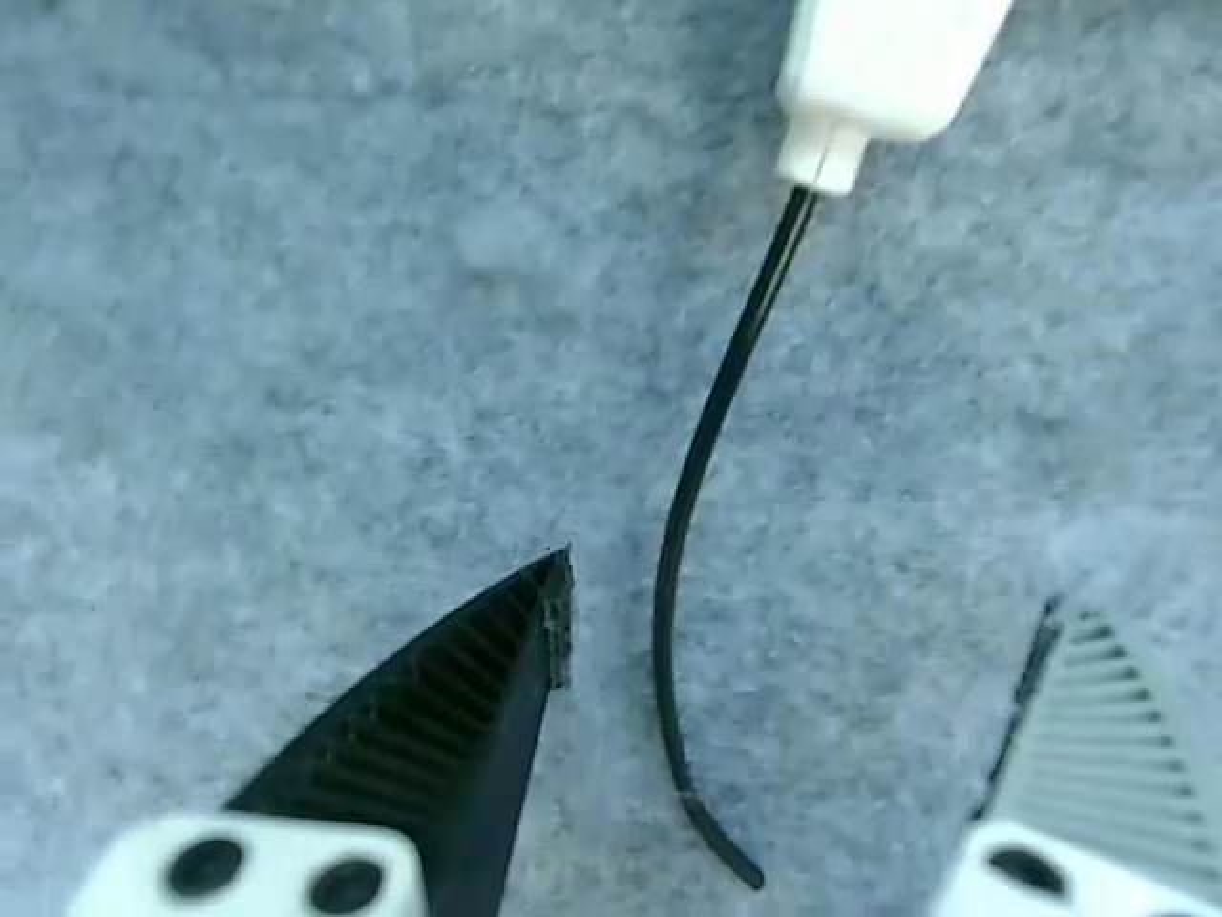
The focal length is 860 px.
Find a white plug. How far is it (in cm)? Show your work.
Pixel: (875, 67)
Endpoints: (779, 97), (965, 97)
Apparent size = 965 − 779 = 186 px
True size ≈ 1.9 cm
Depth = focal length × true size / apparent size = 860 × 1.9 / 186 = 8.8 cm
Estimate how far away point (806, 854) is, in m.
0.160
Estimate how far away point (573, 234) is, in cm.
12.6
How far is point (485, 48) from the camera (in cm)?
11.9
